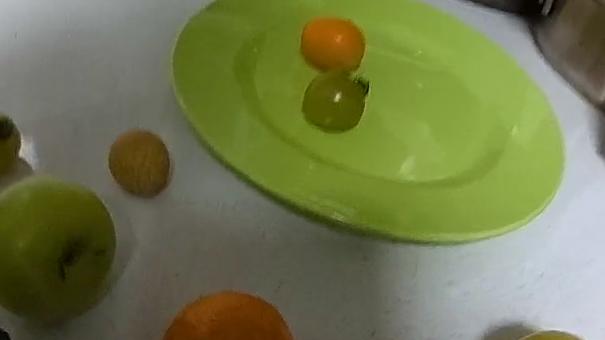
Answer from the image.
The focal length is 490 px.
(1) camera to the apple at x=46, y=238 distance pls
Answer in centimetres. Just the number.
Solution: 13.9
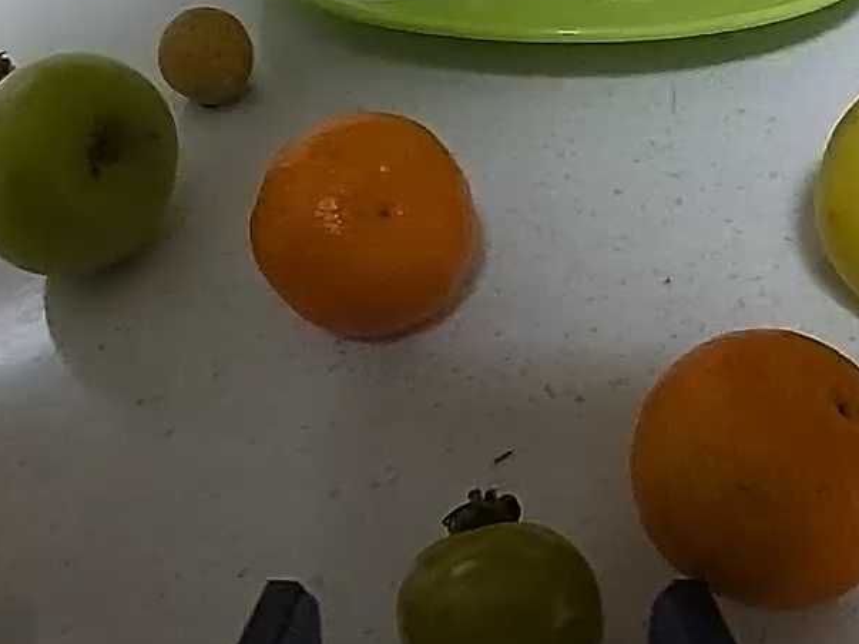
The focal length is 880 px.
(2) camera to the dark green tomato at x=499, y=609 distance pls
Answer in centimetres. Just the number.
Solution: 11.0
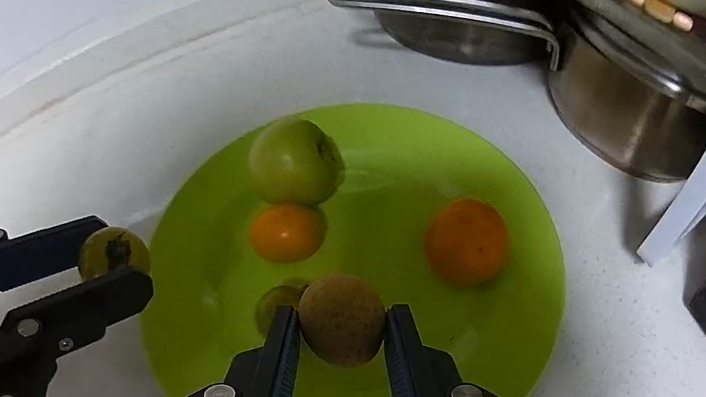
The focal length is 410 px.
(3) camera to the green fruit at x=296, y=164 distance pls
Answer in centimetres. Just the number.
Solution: 20.6
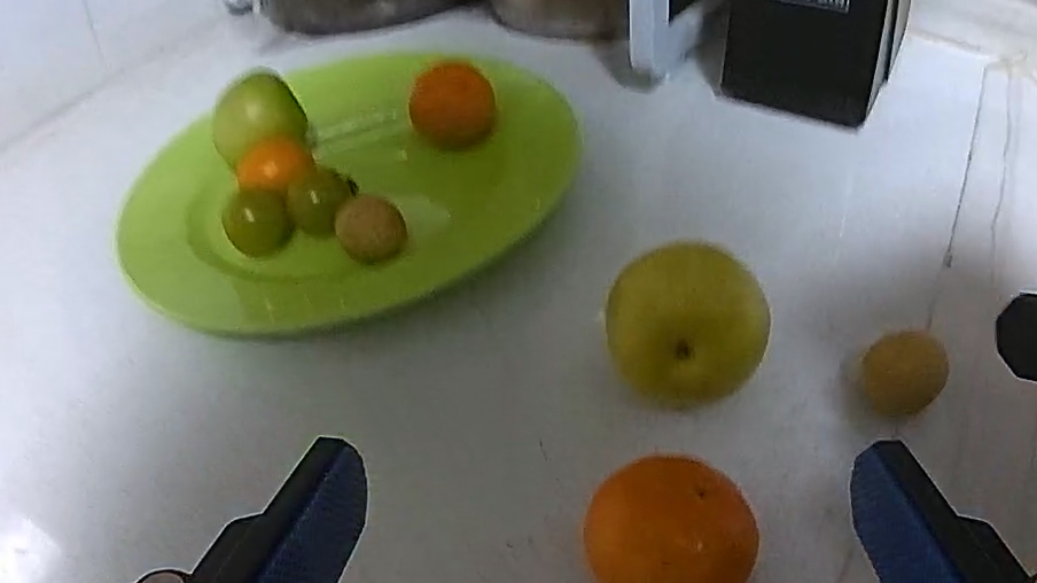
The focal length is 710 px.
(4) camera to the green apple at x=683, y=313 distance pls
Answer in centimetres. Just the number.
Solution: 19.5
